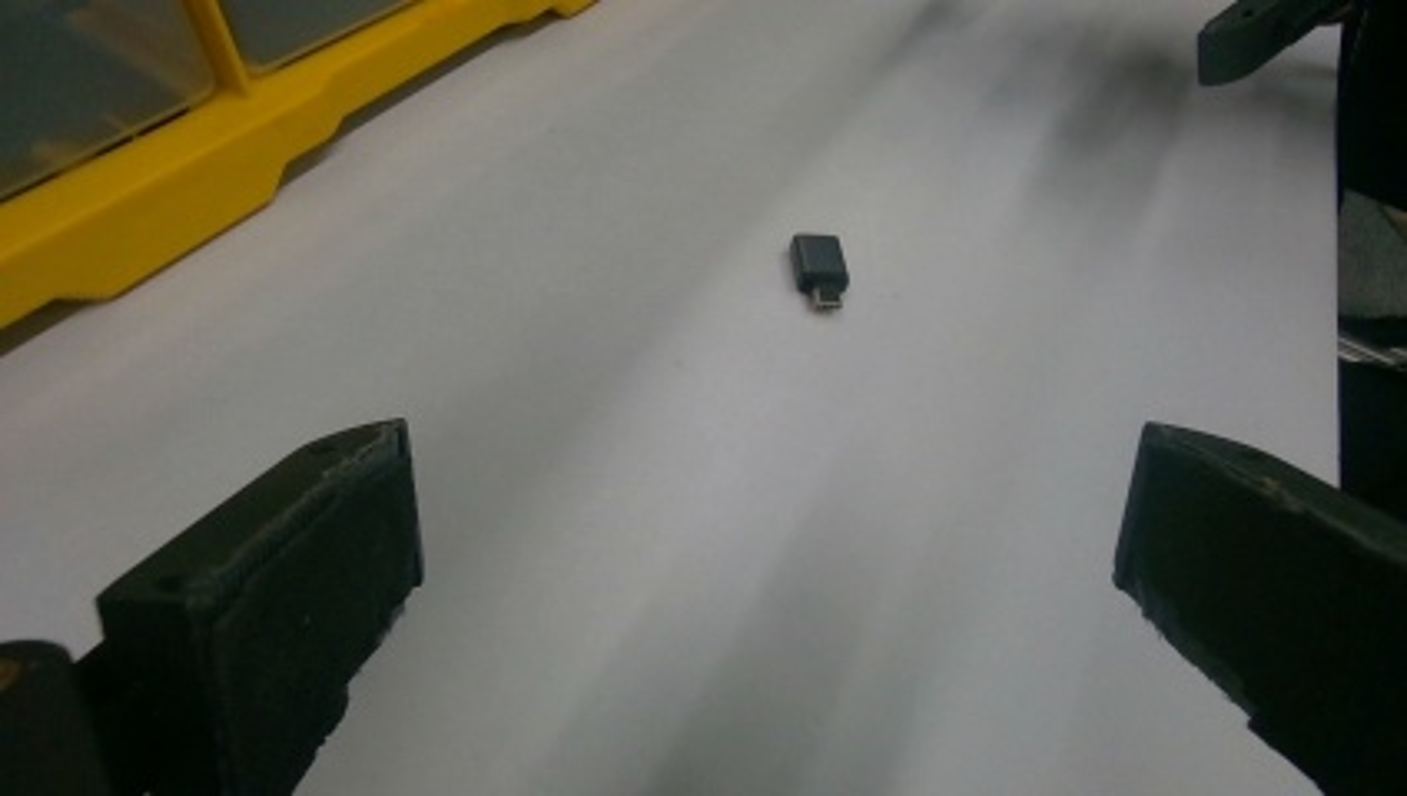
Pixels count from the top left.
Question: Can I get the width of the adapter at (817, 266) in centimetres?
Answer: 1.6 centimeters

